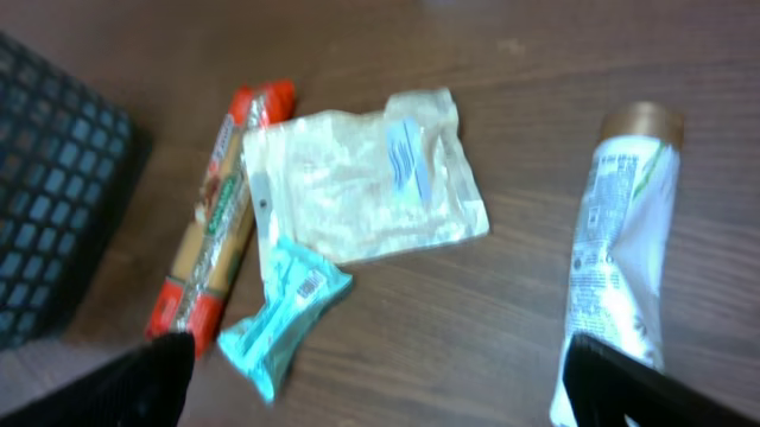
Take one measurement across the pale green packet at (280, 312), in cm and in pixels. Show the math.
True span ~ 12.2 cm
Endpoints: (241, 371), (319, 255)
Span in pixels = sqrt((319 - 241)**2 + (371 - 255)**2) = 140 px
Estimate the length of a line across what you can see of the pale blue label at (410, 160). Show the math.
True span ~ 2.9 cm
Endpoints: (391, 163), (424, 158)
Span in pixels = sqrt((424 - 391)**2 + (163 - 158)**2) = 33 px
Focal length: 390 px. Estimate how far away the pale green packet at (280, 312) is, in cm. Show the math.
Depth = focal length * true span / span in pixels = 390 * 12.2 / 140 = 34.0 cm
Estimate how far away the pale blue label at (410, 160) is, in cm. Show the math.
Depth = focal length * true span / span in pixels = 390 * 2.9 / 33 = 34.3 cm
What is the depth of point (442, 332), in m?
0.30
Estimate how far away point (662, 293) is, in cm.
24.8
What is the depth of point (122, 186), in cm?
55.0
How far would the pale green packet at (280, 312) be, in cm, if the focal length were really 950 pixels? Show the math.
Depth = focal length * true span / span in pixels = 950 * 12.2 / 140 = 82.8 cm
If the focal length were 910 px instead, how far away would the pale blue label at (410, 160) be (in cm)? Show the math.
Depth = focal length * true span / span in pixels = 910 * 2.9 / 33 = 80.0 cm
